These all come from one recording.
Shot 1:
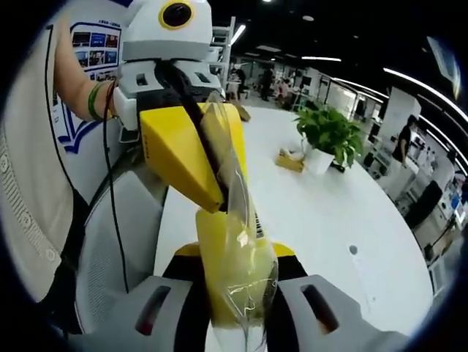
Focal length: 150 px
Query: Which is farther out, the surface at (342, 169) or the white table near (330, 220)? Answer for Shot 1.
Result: The surface at (342, 169).
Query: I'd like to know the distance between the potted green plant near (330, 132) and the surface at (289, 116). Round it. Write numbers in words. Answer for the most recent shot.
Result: One hundred fourteen centimetres.
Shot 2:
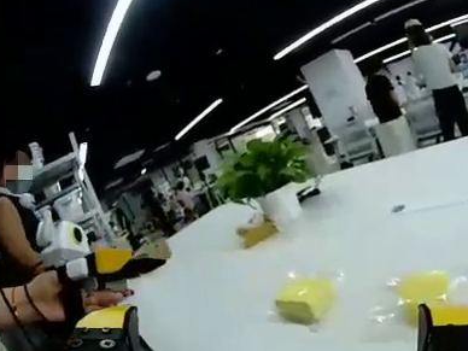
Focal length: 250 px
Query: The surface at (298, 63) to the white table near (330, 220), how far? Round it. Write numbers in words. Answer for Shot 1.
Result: Six hundred twenty-seven centimetres.
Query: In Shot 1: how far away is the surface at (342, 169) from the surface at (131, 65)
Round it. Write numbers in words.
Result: Ninety-six centimetres.
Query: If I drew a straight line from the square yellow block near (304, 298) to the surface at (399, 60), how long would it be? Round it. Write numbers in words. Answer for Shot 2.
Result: Six hundred seventy-two centimetres.
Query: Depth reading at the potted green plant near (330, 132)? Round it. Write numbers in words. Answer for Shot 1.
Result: Fifty-three centimetres.
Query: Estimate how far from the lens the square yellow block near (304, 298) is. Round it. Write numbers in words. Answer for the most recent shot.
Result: Thirty-six centimetres.
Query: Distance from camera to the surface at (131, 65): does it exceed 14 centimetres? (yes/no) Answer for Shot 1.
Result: No.
